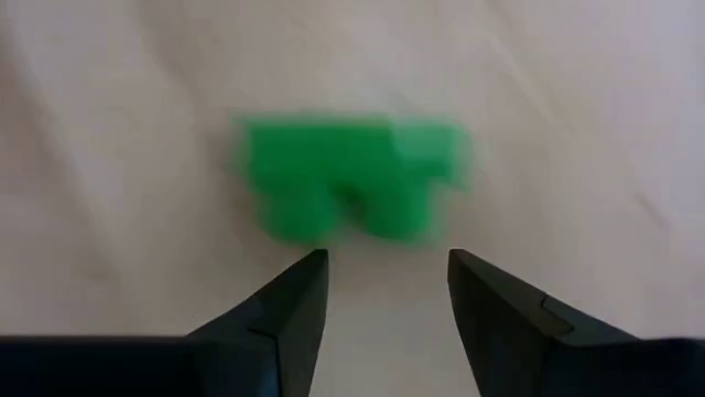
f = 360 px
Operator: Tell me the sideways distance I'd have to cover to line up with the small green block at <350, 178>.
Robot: Left: 1.2 cm
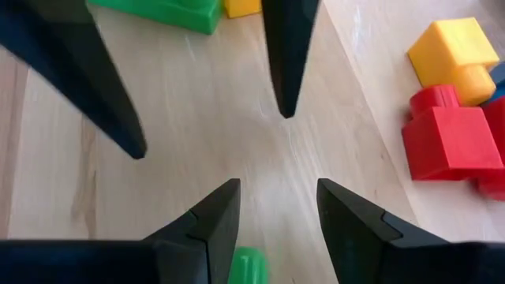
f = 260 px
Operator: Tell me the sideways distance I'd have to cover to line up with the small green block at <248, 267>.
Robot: Left: 1.3 cm
